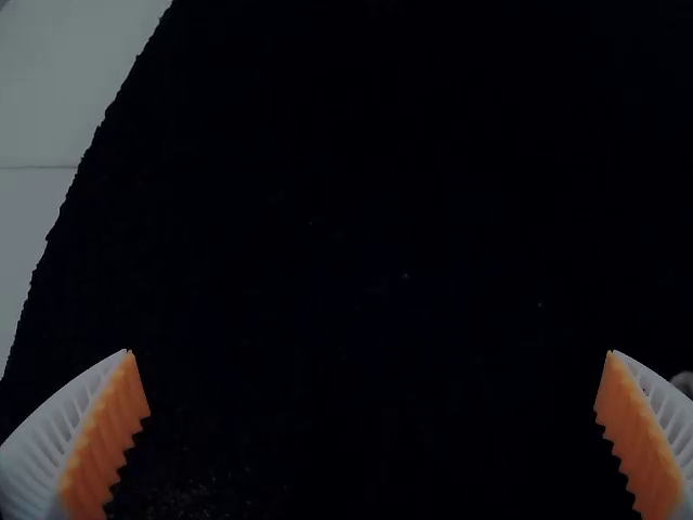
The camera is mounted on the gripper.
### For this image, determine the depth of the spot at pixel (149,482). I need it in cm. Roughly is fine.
Approximately 17 cm.

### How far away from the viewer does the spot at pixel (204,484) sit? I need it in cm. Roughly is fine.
Close to 18 cm.

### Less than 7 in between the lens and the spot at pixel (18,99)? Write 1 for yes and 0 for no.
0

